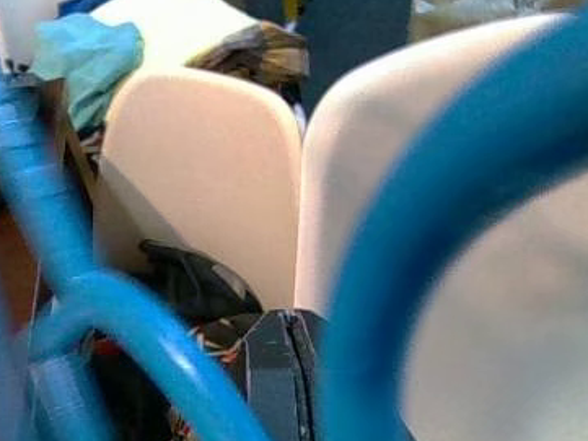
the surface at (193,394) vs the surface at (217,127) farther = The surface at (217,127).
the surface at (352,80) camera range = 41.5 centimeters.
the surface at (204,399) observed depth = 6.4 centimeters.
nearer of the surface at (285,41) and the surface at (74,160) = The surface at (74,160).
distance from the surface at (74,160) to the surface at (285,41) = 48.9 centimeters.
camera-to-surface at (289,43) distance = 104.3 centimeters.
